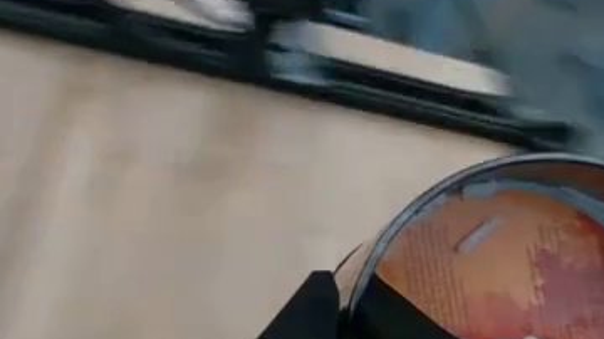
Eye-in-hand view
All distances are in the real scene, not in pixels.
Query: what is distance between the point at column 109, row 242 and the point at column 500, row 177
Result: 35.2 centimeters
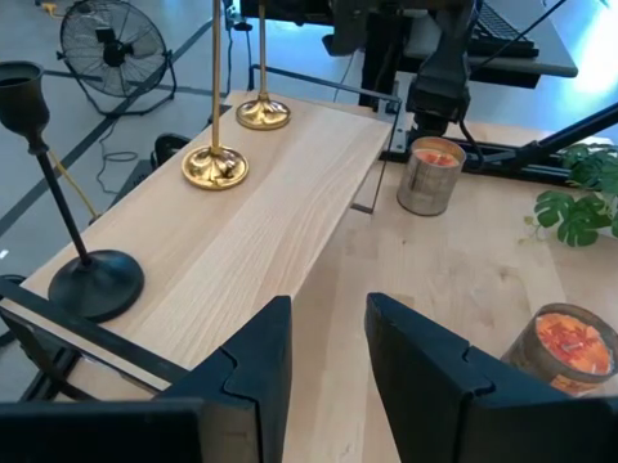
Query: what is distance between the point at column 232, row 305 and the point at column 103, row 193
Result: 188.6 centimeters
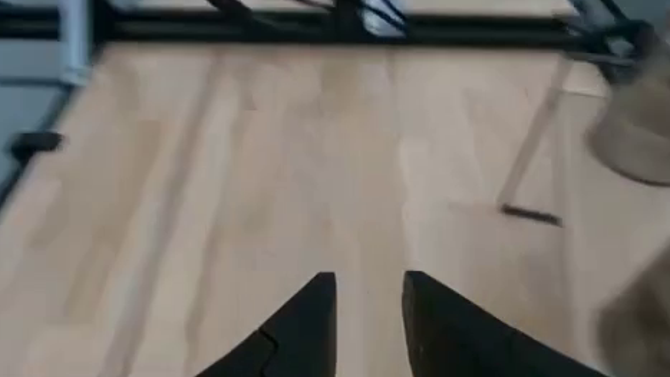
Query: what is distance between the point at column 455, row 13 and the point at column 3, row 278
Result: 68.7 centimeters
